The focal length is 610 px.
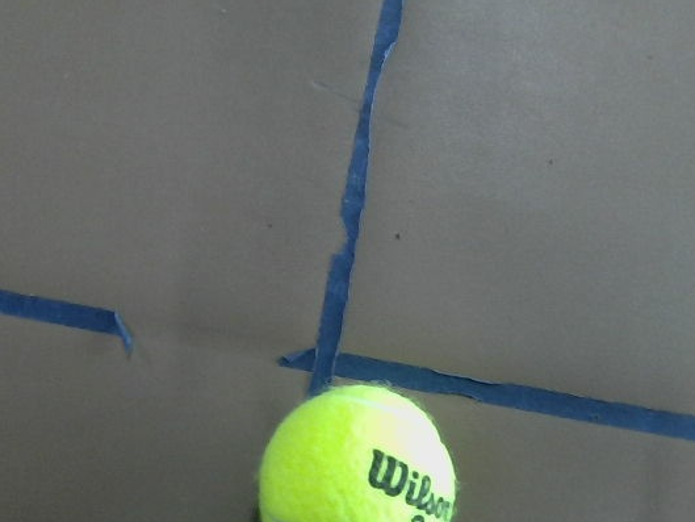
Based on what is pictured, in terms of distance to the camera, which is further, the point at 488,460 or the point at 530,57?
the point at 530,57

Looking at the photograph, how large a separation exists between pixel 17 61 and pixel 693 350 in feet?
1.058

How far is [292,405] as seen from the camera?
0.832 ft

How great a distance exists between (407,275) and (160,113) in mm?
131

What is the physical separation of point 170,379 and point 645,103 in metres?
0.238

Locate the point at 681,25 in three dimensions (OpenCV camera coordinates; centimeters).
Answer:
(14.9, -10.5, 26.7)

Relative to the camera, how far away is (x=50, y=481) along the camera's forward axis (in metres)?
0.256

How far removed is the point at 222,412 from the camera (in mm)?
255

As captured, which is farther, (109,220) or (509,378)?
(109,220)

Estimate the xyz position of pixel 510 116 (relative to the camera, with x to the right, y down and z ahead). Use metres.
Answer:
(0.072, -0.064, 0.266)

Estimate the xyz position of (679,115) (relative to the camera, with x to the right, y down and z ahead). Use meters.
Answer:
(0.146, -0.064, 0.261)

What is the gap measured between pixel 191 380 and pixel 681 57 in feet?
0.841

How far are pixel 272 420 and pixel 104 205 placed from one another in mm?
119

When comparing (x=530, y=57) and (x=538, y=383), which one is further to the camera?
(x=530, y=57)

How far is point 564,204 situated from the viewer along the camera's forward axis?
259 millimetres

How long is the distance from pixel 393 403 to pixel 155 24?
0.202 meters

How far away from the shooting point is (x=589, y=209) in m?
0.258

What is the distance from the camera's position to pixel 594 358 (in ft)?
0.813

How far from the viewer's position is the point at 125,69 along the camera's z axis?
28.2 centimetres

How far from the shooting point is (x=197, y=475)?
25.2 cm

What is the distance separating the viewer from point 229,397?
0.839 feet
